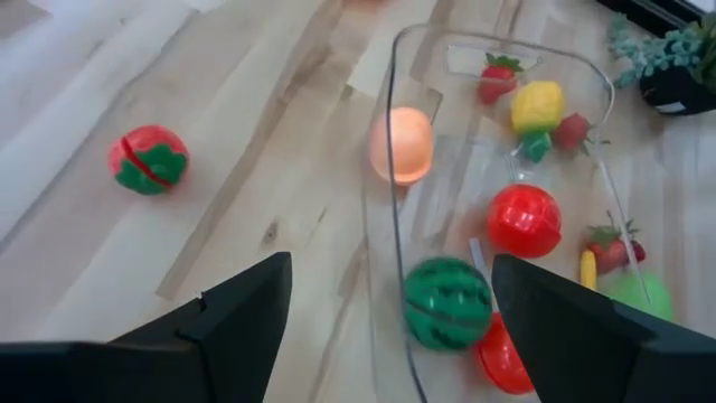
Vector, fingertips to the striped watermelon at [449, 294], camera axes x right, y down, z forward, millimeters. (44, 36, 113)
